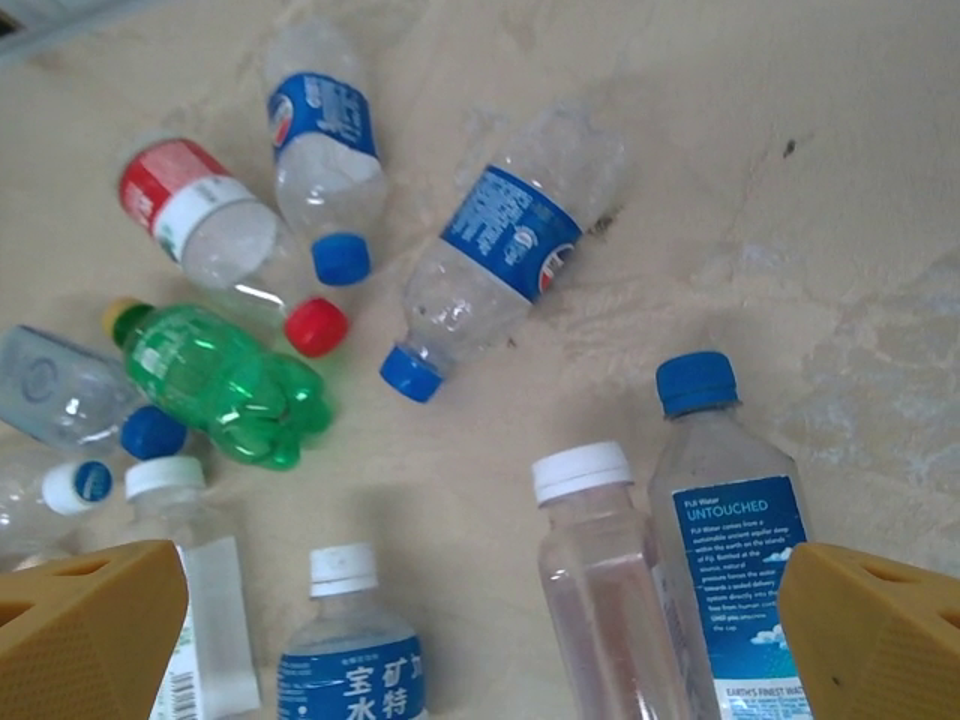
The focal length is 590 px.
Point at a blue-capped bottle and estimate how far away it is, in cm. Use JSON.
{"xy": [732, 525], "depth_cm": 20.1}
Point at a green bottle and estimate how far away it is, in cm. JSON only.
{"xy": [218, 384], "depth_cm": 30.2}
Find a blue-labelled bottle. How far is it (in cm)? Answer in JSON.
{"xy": [507, 248], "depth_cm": 26.2}
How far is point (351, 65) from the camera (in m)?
0.349
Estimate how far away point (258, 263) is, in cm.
32.9
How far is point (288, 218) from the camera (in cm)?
33.2
